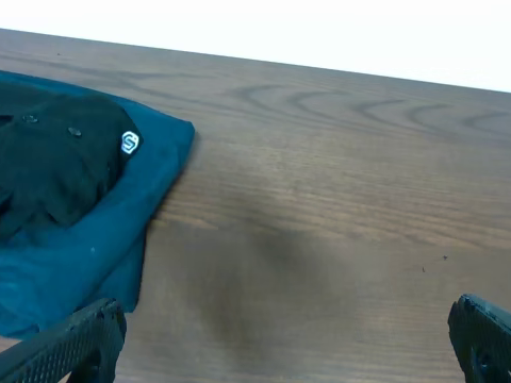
Measured left/right from the fingertips, the black garment located at (42,145) sits twenty-two centimetres left.
Projected onto the approach axis, the distance from the fingertips to the black garment located at (42,145) comes to twenty-two centimetres.
The straight-line distance between the gripper tips and the cloth located at (22,280) is twenty-eight centimetres.
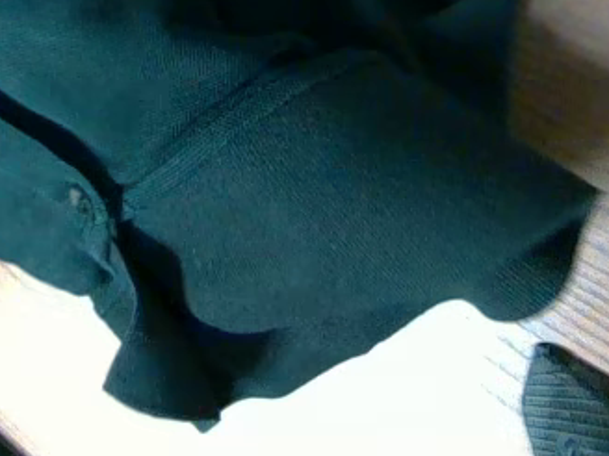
Measured left/right from the fingertips, the garment located at (210,39) sits one centimetre left.
Projected onto the approach axis, the distance from the fingertips to the garment located at (210,39) comes to seven centimetres.
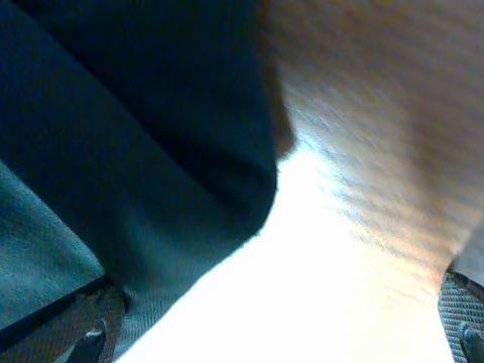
Measured left/right from the fingertips, the garment located at (117,161) sits four centimetres left.
